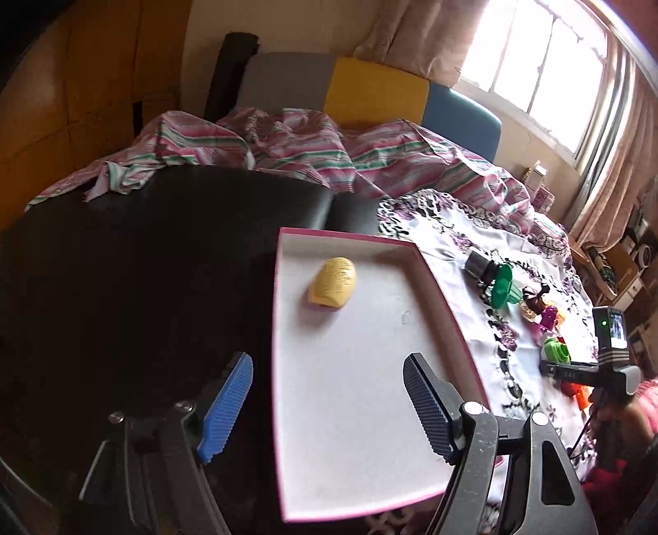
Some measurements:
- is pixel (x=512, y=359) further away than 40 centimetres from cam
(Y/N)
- N
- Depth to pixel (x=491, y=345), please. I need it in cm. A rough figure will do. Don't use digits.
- twenty-eight centimetres
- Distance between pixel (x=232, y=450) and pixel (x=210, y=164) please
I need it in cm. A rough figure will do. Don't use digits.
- sixty centimetres
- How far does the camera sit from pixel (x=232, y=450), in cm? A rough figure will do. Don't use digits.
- sixteen centimetres
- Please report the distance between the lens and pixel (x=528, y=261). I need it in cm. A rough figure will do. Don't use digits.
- forty-seven centimetres
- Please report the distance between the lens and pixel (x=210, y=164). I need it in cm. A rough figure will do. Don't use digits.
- fifty-two centimetres
